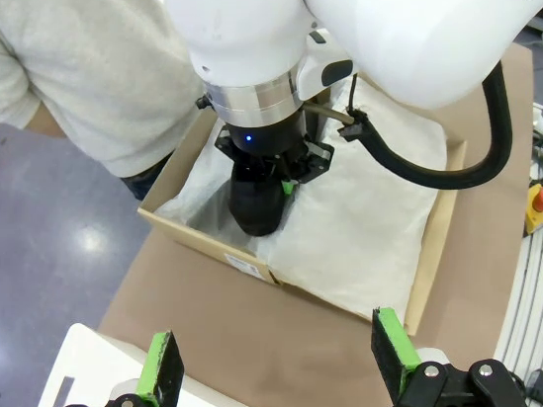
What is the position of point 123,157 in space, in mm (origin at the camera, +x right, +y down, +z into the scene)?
(-333, -105, 756)

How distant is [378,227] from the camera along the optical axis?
0.493 meters

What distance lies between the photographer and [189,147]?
561 millimetres

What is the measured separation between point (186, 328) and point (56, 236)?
1.760 metres

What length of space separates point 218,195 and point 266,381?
283 mm

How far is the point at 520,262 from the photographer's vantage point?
58.5 cm

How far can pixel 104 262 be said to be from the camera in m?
1.734

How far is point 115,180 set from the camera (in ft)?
6.409

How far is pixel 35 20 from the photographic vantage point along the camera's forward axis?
0.435m

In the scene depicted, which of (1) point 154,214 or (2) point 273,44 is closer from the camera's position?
(2) point 273,44

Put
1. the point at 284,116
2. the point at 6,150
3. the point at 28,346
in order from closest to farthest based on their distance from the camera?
1. the point at 284,116
2. the point at 28,346
3. the point at 6,150

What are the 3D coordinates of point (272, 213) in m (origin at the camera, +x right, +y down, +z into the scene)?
(0.001, 0.013, 0.445)

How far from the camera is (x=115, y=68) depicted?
59.7cm

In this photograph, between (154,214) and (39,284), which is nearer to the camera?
(154,214)

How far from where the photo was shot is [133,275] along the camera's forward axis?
588 millimetres

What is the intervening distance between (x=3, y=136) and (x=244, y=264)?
10.058 feet

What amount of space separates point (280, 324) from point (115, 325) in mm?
287

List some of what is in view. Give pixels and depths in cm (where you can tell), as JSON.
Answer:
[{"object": "box", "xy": [214, 250]}, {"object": "tissue paper", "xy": [368, 227], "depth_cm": 48.5}]
